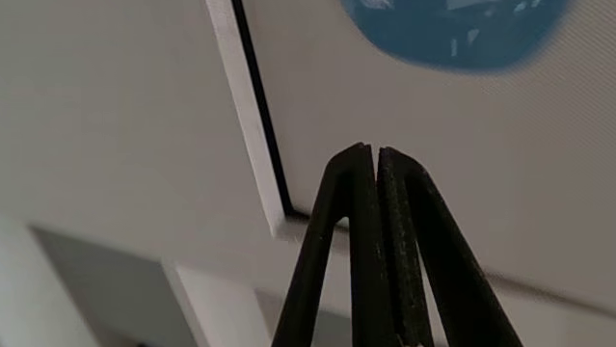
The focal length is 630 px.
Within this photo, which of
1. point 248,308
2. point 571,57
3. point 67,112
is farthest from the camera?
point 248,308

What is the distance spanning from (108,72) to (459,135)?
7.50 inches

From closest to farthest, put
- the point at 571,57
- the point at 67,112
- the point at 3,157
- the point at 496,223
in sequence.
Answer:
the point at 571,57, the point at 496,223, the point at 67,112, the point at 3,157

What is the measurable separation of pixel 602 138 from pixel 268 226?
0.607 feet

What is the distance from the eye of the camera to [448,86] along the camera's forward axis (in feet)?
0.84

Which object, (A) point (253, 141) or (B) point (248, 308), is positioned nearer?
(A) point (253, 141)

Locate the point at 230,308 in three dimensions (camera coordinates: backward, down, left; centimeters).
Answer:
(-52.6, 11.2, 6.4)

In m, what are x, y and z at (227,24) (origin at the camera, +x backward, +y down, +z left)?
(-0.291, -0.067, 0.036)

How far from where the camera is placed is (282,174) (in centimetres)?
34.4

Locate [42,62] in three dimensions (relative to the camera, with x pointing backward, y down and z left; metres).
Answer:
(-0.367, -0.063, 0.151)

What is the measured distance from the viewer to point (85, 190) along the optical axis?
43.3 centimetres

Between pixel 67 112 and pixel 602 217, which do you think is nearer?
pixel 602 217

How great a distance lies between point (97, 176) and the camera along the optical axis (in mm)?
414

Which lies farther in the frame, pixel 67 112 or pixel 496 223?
pixel 67 112

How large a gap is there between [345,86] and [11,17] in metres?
0.20

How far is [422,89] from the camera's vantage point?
0.26 meters

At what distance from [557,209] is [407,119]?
73 mm

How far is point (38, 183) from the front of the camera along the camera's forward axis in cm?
46.2

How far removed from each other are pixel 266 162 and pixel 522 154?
13.6cm

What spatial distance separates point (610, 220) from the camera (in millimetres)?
247

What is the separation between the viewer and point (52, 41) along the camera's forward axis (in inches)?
13.82

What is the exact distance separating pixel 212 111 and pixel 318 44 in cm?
7.0

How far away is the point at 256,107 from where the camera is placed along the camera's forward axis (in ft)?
1.05
